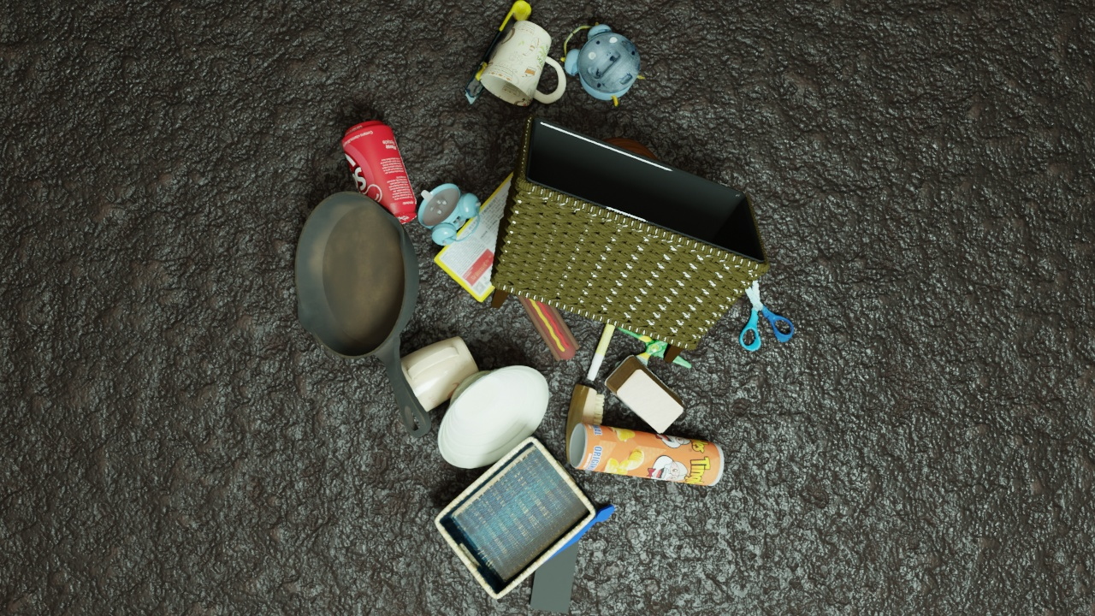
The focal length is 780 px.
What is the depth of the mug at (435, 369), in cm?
110.4
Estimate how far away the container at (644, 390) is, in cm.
112.4
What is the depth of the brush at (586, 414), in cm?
113.6
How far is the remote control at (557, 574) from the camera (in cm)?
114.7
